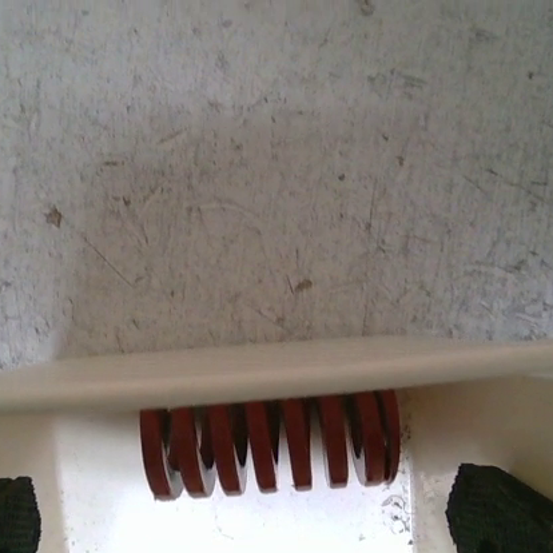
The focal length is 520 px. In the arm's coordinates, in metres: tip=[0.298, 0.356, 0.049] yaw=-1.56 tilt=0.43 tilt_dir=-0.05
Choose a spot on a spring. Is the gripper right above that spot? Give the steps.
Spring: pixel (194, 446)
Going straight down, the gripper lands at: (234, 476)
Gap right in the image ≈ -0.008 m
Gap up in the image ≈ 0.006 m
Image right, in the arm's axes = (cos(yaw), sin(yaw)) = (cos(-1.56), sin(-1.56)) = (0.011, -1.000)
Image up, in the arm's axes = (-sin(yaw), cos(yaw)) = (1.000, 0.011)
Move = gap right * image right + gap up * image up = -0.008 * (0.011, -1.000) + 0.006 * (1.000, 0.011) = (0.006, 0.008) m
Target = tip + move = (0.298, 0.356) + (0.006, 0.008) = (0.304, 0.364) m
Distance to move = sqrt(0.006^2 + 0.008^2) = 0.010 m
Lined up (within 0.02 m)? 0.010 < 0.02, so yes
